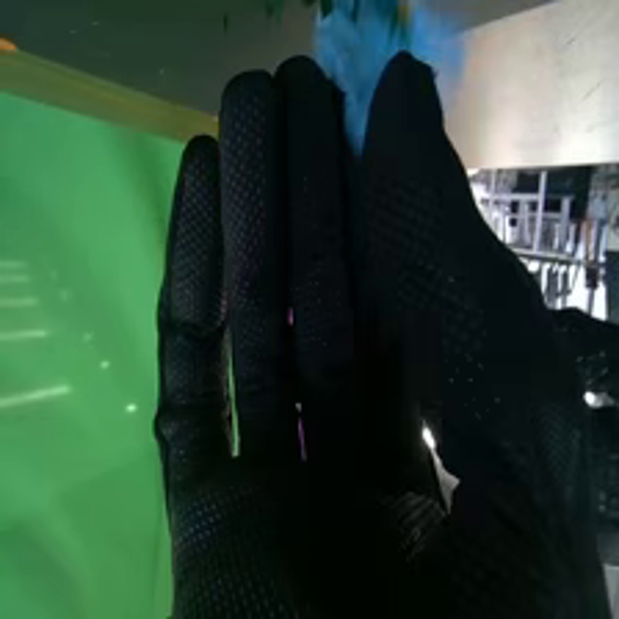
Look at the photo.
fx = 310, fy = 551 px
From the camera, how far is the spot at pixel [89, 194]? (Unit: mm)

The z-distance from the camera to the spot at pixel [89, 194] is 1021 mm.

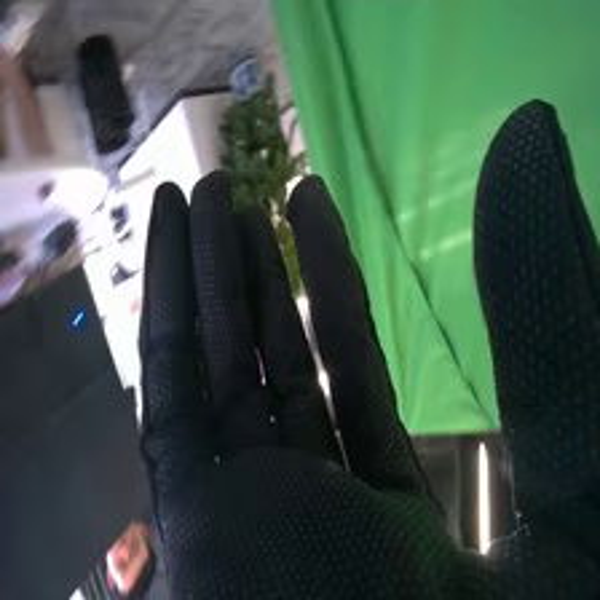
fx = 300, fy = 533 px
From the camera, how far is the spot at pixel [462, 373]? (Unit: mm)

The z-distance from the camera to the spot at pixel [462, 373] is 1328 mm.

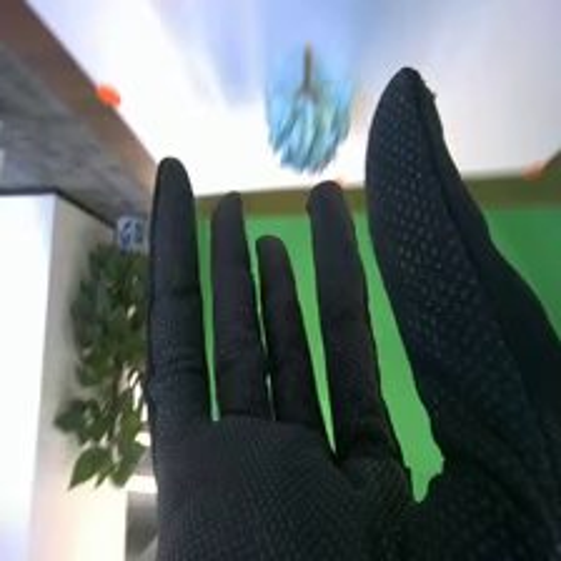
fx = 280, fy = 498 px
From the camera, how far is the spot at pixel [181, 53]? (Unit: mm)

The z-distance from the camera to the spot at pixel [181, 53] is 144 mm.

